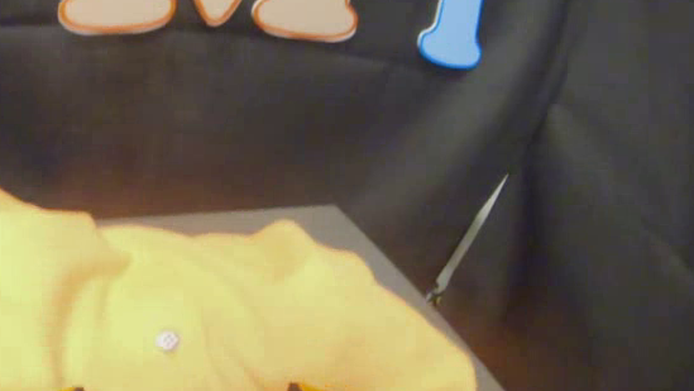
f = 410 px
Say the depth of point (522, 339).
0.943 m.
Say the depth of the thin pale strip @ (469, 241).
1.001 m.
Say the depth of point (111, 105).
0.392 m.
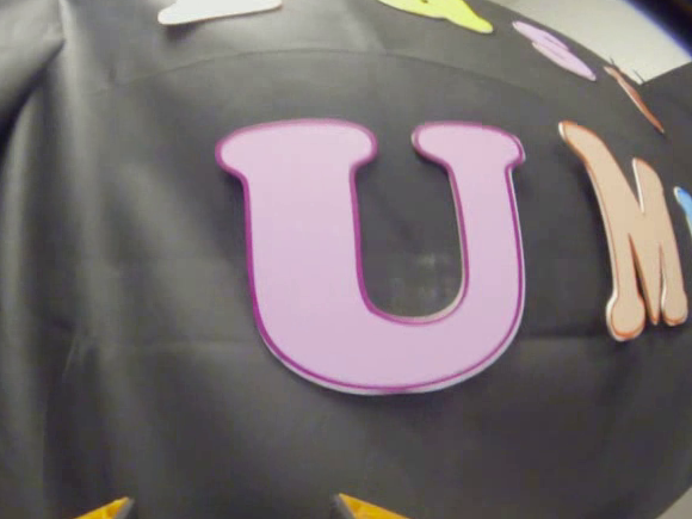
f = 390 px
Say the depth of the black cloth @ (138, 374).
0.288 m.
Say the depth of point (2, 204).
0.230 m.
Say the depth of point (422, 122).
0.388 m.
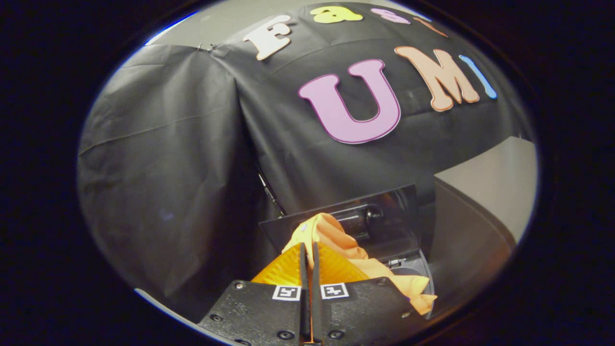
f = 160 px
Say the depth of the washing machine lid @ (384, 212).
0.271 m.
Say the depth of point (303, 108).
0.492 m.
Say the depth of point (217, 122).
0.379 m.
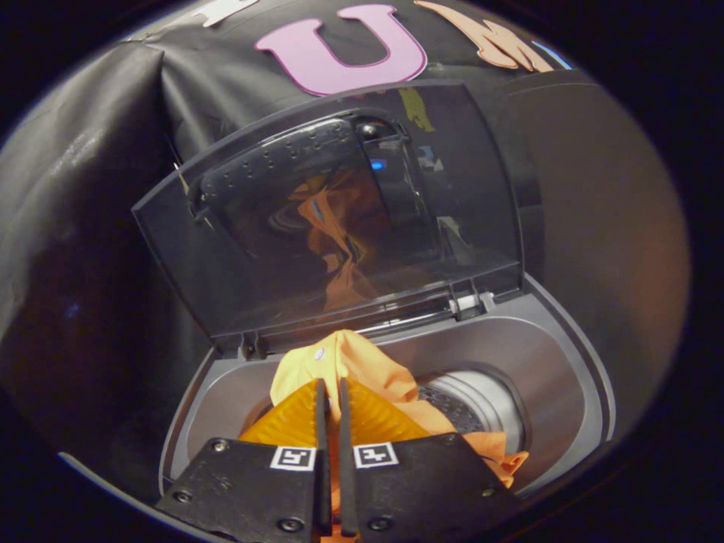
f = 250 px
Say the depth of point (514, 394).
0.173 m.
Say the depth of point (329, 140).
0.146 m.
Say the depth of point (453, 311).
0.204 m.
